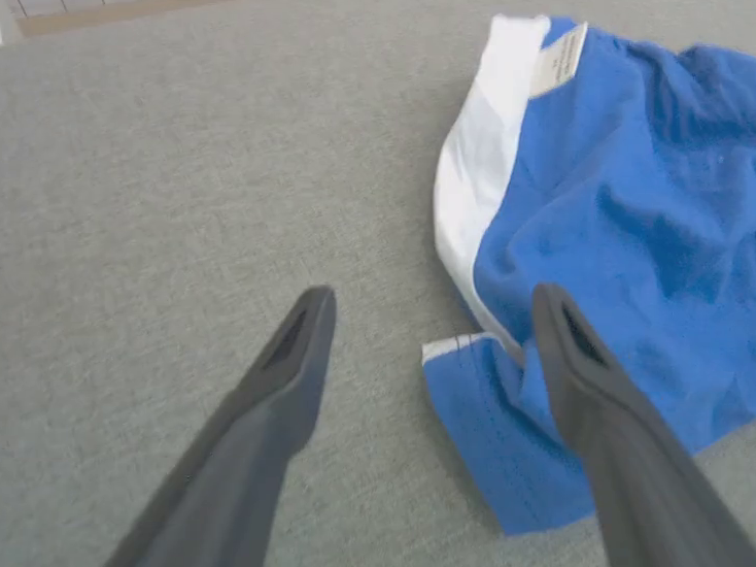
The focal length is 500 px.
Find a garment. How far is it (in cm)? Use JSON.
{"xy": [682, 224], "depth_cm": 17.5}
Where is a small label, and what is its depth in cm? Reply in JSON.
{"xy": [558, 59], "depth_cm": 21.3}
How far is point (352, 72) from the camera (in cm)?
27.2
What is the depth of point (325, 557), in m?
0.156
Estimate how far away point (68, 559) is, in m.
0.143
